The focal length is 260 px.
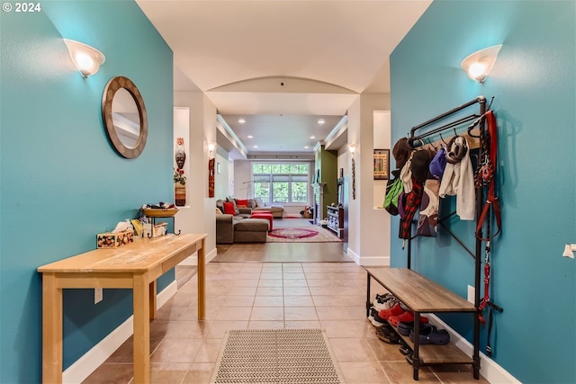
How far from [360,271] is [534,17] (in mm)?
3242

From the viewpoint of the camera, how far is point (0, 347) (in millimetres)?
1117

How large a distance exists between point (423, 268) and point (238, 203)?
798cm

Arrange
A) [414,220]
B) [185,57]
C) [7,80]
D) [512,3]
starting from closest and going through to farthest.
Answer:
[7,80] → [512,3] → [414,220] → [185,57]

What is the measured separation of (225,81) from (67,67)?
254 centimetres

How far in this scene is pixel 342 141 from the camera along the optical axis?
746cm

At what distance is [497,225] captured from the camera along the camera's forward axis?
1491mm

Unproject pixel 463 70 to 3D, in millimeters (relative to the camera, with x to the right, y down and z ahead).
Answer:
(1197, -831, 1772)

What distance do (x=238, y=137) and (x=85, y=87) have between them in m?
6.82

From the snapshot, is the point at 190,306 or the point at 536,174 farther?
the point at 190,306

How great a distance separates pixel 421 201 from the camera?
2.09 meters

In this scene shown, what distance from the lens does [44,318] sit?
1267 mm

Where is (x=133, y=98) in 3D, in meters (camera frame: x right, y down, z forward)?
(-1.28, -0.77, 2.14)

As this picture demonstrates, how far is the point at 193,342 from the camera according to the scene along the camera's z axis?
6.57 feet

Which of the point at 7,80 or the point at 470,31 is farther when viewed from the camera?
the point at 470,31

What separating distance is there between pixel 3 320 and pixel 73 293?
0.39 meters

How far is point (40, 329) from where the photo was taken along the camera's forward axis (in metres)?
1.31

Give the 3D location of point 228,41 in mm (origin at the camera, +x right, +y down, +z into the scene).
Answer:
(-652, -1638, 2824)

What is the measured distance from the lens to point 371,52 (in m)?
2.98

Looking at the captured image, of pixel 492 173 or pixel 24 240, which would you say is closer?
pixel 24 240

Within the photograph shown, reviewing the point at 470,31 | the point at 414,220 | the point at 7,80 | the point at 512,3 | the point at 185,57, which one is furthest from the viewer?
the point at 185,57

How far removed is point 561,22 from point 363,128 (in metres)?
2.94

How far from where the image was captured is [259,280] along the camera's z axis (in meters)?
3.42
